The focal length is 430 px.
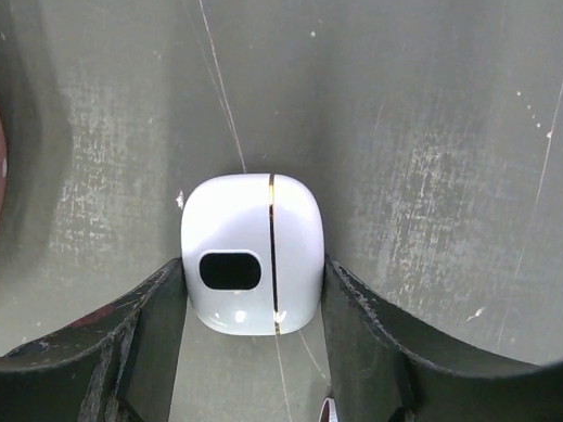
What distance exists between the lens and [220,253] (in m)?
0.130

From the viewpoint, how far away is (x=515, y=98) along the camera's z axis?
0.135 meters

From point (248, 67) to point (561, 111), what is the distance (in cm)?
9.9

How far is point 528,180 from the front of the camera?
0.466ft

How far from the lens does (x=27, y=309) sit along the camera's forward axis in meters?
0.161

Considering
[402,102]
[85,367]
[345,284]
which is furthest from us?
[402,102]

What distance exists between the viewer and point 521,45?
0.131 m

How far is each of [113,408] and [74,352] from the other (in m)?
0.012

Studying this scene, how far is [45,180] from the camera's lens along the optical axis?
146mm

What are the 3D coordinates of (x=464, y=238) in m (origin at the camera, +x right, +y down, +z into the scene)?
(0.063, 0.009, 0.148)

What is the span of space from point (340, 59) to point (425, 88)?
1.12 inches

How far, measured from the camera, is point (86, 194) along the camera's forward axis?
14.7cm

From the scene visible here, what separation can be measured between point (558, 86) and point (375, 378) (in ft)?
0.364

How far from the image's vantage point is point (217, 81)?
0.136 metres

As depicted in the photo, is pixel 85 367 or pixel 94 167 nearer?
pixel 85 367

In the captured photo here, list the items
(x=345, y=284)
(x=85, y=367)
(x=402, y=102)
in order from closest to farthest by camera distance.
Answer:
1. (x=85, y=367)
2. (x=345, y=284)
3. (x=402, y=102)

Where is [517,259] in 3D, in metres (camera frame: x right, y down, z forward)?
(0.082, 0.017, 0.150)

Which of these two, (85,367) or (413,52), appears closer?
(85,367)

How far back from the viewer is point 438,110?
0.137 m

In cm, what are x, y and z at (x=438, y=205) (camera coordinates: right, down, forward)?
(5.3, -0.2, 14.5)

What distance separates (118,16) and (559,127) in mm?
144

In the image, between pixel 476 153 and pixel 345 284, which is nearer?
pixel 345 284
